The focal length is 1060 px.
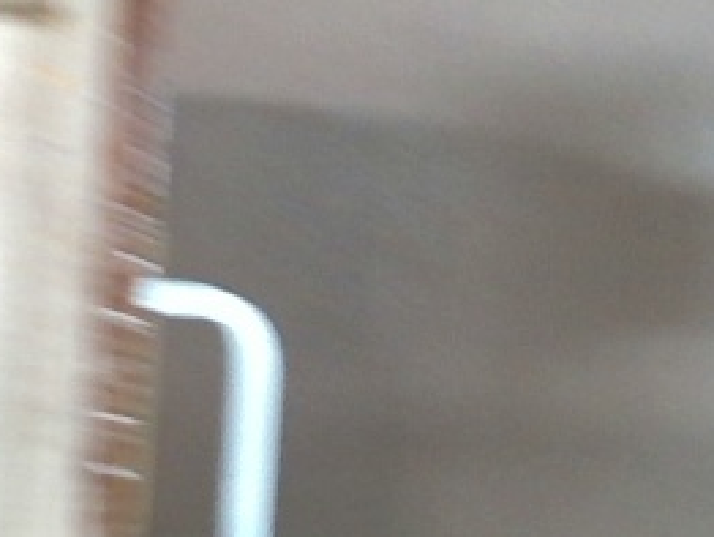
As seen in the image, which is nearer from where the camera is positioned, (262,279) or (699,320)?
(262,279)

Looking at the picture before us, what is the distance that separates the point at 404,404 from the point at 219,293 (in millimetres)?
81

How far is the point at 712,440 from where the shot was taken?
16.62 inches

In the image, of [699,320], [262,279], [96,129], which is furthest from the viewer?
[699,320]

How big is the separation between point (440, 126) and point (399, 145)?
0.67 inches

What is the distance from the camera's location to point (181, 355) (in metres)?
0.386

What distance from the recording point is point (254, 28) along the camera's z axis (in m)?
0.389

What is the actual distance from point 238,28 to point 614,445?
0.212 m

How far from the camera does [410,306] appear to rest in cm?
40.1

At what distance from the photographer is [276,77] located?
0.391 m

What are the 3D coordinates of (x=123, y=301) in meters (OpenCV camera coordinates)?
(-0.046, 0.006, 0.204)

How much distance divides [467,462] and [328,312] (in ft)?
0.253

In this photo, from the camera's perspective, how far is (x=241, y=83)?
0.388m

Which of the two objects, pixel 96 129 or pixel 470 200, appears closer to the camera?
pixel 96 129

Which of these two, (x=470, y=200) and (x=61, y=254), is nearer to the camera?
(x=61, y=254)

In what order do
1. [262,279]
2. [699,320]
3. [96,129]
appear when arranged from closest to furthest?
[96,129]
[262,279]
[699,320]

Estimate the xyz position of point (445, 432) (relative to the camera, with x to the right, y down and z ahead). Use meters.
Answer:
(0.032, 0.061, 0.403)

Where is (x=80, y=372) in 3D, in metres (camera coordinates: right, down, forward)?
(-0.055, 0.021, 0.206)

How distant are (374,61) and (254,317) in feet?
0.346

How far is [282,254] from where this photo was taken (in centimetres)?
39.2

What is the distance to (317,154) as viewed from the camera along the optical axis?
39.4 centimetres

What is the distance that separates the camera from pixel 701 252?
0.420 m
